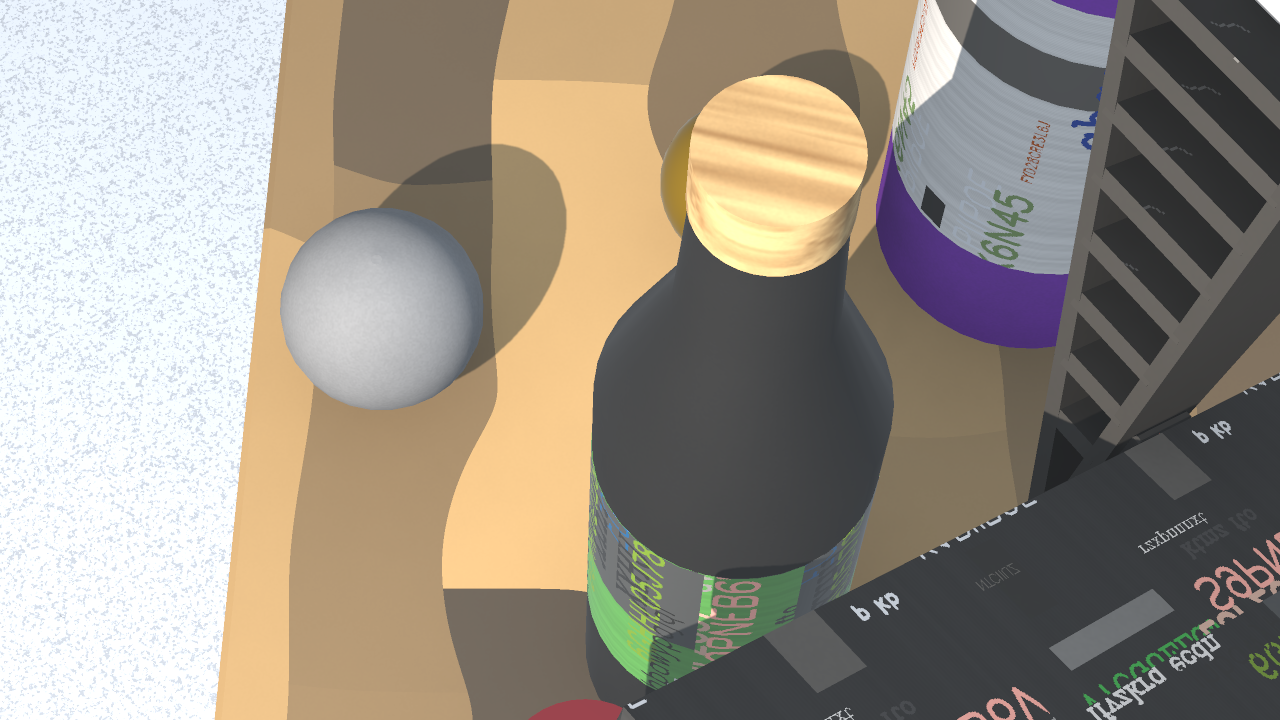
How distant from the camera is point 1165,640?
31.9cm

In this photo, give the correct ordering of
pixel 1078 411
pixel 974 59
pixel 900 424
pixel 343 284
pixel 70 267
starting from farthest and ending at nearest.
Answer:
pixel 70 267 → pixel 900 424 → pixel 343 284 → pixel 974 59 → pixel 1078 411

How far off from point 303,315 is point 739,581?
0.519 feet

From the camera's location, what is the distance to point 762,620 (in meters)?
0.564

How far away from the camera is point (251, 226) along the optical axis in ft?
4.941

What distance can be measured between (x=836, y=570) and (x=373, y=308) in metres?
0.145

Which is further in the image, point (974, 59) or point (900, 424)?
point (900, 424)

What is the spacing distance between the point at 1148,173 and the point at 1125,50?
1.9 cm

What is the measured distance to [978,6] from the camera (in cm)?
58.7

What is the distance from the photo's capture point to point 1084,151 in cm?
61.1

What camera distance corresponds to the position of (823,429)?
0.508 meters

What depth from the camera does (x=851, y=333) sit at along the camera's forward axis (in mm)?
506

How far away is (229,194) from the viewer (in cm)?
151.5

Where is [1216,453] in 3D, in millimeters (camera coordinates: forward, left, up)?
(348, -75, -12)

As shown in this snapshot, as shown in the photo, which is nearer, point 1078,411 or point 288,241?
point 1078,411

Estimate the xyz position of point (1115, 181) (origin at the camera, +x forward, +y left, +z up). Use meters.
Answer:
(0.327, -0.058, 0.022)

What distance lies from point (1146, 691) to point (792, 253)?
0.516ft
